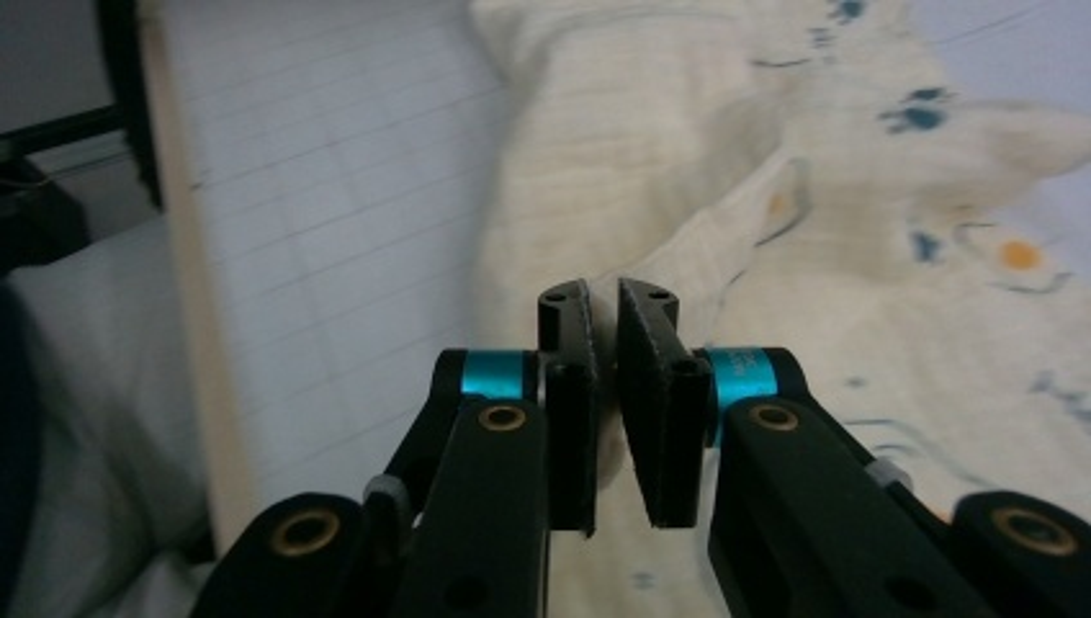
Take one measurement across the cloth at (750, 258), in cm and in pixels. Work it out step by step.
Real size ≈ 17.1 cm
Endpoints: (479, 258), (1048, 258)
Size in the image = 1048 − 479 = 569 px
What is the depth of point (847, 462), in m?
0.06
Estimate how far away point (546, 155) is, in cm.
18.8
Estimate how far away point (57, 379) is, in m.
0.28
